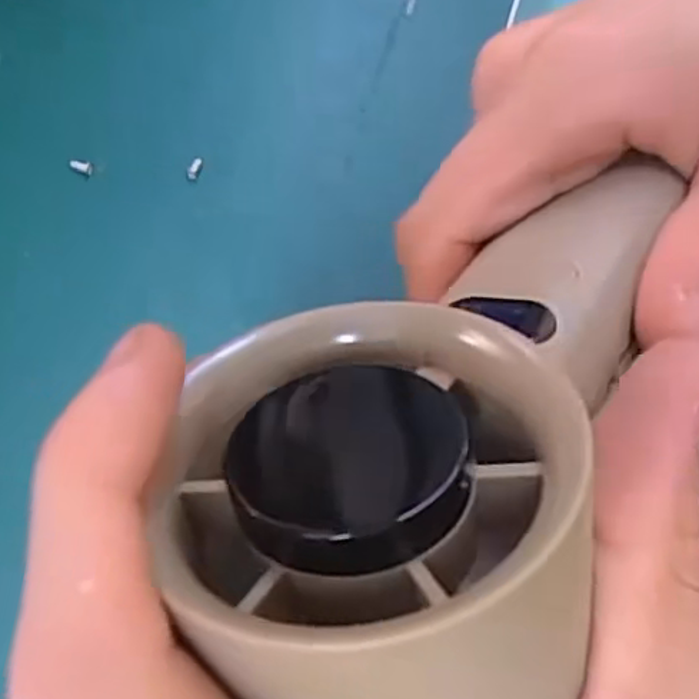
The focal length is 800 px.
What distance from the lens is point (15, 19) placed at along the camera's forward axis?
21.8cm

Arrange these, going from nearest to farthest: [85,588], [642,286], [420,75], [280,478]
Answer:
[85,588]
[280,478]
[642,286]
[420,75]

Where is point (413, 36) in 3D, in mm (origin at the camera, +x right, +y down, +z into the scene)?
(18, -91, 234)

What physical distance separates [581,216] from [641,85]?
0.026m

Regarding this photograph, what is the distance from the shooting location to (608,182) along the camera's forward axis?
162mm

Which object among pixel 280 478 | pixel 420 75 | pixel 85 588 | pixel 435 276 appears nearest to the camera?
pixel 85 588

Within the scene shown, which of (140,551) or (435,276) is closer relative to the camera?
(140,551)

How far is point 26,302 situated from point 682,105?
0.165 metres

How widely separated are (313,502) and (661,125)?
0.100m

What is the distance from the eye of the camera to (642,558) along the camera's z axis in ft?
0.356

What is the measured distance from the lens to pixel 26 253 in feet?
0.696

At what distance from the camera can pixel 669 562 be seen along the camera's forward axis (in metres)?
0.109

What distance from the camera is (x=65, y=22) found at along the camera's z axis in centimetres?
22.1

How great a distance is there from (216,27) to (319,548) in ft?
0.604

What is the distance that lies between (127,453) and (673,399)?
0.070 metres

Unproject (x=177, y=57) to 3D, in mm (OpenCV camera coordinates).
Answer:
(-50, -85, 228)

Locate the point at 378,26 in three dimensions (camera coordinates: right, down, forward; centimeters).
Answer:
(0.8, -9.5, 23.4)

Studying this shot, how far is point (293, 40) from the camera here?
0.766 feet

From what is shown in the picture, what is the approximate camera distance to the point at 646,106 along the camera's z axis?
5.90 inches

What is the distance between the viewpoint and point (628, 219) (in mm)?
159

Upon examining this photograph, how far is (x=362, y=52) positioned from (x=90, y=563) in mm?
189

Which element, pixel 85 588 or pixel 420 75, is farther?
pixel 420 75

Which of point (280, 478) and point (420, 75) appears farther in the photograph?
point (420, 75)
